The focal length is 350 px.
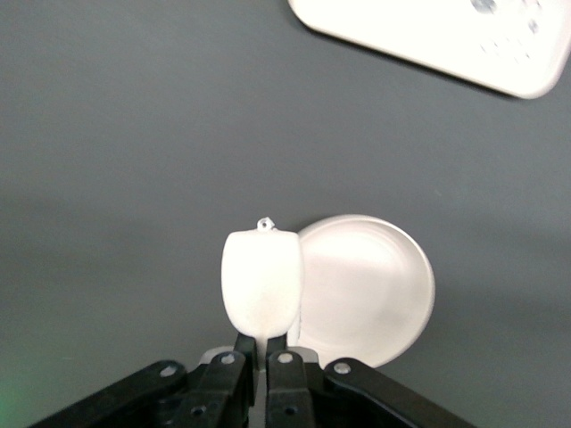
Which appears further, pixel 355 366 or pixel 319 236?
pixel 319 236

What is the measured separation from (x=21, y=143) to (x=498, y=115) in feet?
1.72

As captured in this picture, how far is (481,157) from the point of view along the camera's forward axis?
1.308 feet

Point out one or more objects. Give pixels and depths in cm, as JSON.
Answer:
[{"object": "empty plate", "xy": [375, 285], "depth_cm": 42.2}, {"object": "bun", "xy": [261, 281], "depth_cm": 13.8}, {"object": "tray", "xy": [428, 37], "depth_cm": 36.1}]

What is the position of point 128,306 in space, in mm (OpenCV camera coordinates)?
(-193, 107, 414)

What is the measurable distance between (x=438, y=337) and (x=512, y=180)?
8.53 inches

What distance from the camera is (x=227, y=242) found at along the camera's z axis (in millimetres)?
152

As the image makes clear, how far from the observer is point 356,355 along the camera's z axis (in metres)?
0.43

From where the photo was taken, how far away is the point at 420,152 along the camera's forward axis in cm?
39.3

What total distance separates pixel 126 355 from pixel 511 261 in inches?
19.55

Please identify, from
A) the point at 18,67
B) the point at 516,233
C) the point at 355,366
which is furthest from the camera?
the point at 516,233

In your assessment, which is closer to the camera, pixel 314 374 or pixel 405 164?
pixel 314 374

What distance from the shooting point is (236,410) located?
10.6 cm

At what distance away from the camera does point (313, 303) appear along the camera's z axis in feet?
1.38

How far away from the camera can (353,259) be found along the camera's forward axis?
16.24 inches

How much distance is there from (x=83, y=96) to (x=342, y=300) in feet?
1.21

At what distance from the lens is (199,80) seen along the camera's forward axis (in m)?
0.36

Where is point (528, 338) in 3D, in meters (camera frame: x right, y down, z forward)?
(0.321, 0.161, 0.458)
